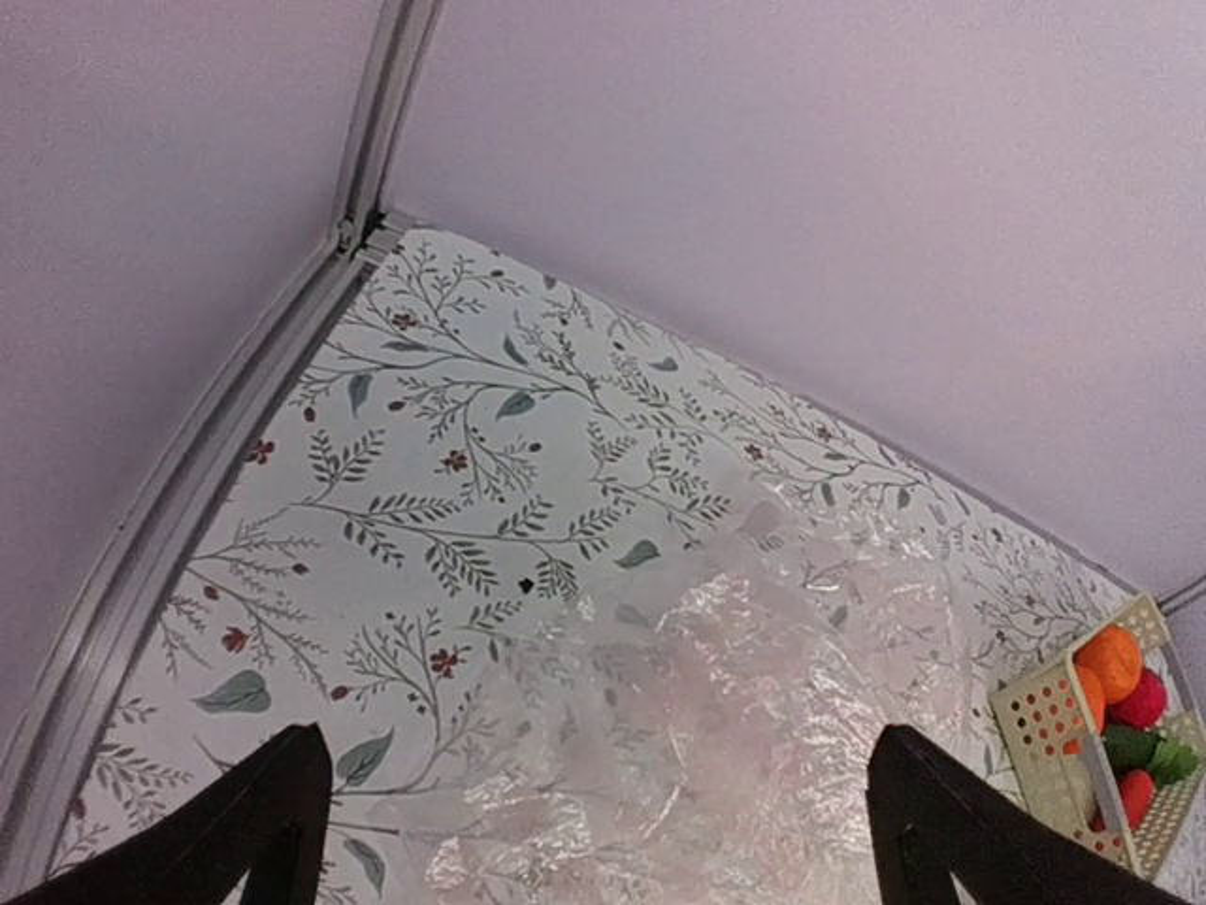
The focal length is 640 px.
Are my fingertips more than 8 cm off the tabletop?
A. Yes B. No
A
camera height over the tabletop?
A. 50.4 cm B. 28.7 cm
B
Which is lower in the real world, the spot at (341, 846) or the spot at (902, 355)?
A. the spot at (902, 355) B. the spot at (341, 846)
B
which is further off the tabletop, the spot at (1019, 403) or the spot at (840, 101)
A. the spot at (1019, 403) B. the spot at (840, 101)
B
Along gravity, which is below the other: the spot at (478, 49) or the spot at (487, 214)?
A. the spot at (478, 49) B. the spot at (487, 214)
B
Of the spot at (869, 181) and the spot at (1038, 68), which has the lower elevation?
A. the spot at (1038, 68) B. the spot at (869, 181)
B
